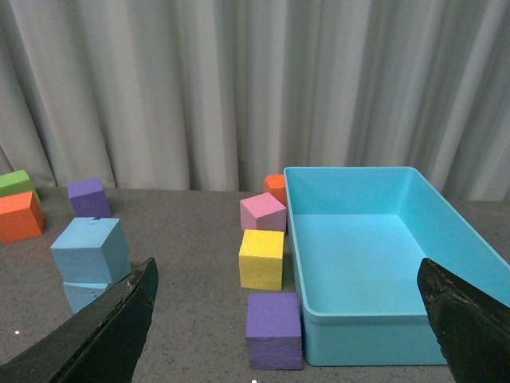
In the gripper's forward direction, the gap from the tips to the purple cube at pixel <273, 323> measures 15.1 cm.
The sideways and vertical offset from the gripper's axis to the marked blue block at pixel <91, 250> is 20.4 cm left and 17.5 cm down.
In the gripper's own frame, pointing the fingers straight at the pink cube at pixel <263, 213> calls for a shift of 0.4 cm right and 21.7 cm down.
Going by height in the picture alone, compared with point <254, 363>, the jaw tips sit higher.
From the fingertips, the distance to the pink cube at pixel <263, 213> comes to 42.2 cm.
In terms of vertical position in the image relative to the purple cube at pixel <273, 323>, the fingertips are further up.
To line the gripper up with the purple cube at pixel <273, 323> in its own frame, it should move 1.1 cm right and 22.1 cm down.
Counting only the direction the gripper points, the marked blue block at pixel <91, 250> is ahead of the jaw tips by 21.5 cm.
